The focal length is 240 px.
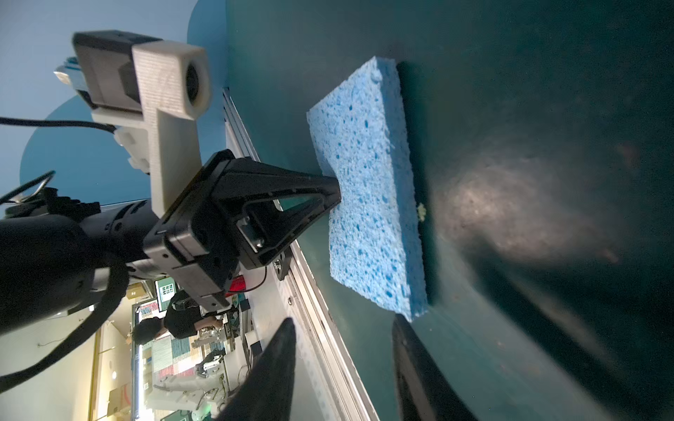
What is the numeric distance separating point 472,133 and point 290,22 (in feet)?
0.612

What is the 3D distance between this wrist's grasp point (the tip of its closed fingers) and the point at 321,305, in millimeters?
167

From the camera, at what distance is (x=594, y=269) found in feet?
0.229

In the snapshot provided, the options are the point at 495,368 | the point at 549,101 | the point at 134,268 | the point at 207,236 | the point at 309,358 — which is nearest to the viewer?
the point at 549,101

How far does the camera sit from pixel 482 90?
8.7 cm

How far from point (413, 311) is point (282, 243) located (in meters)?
0.096

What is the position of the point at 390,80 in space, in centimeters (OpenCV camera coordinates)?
(2.4, -5.0, 11.2)

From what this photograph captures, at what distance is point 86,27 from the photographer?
378mm

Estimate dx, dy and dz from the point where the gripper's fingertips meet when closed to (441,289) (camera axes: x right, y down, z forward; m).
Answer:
(0.051, -0.006, 0.023)

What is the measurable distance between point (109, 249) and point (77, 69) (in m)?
0.102

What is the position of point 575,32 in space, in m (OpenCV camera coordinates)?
(0.065, -0.042, 0.065)

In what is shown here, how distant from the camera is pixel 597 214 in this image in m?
0.067

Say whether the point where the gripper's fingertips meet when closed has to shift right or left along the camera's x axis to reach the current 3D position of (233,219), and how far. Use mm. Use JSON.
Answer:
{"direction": "left", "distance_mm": 64}

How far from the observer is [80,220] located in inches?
7.13

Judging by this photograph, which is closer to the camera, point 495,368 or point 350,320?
point 495,368

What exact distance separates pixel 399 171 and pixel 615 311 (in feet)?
0.262

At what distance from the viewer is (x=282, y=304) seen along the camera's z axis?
0.384 m

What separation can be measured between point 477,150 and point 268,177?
0.378 ft

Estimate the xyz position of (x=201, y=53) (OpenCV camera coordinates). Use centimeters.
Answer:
(-7.3, -6.9, 12.4)

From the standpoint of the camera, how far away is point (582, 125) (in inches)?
2.63

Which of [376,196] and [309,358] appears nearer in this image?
[376,196]

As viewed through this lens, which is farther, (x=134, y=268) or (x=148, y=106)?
(x=134, y=268)

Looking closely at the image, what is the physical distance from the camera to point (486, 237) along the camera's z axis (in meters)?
0.095

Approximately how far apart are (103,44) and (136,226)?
0.102 metres

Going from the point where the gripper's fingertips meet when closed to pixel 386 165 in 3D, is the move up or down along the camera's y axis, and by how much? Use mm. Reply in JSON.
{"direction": "up", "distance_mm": 63}

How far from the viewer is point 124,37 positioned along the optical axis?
0.367ft

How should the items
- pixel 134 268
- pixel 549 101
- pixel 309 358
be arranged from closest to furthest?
pixel 549 101
pixel 134 268
pixel 309 358
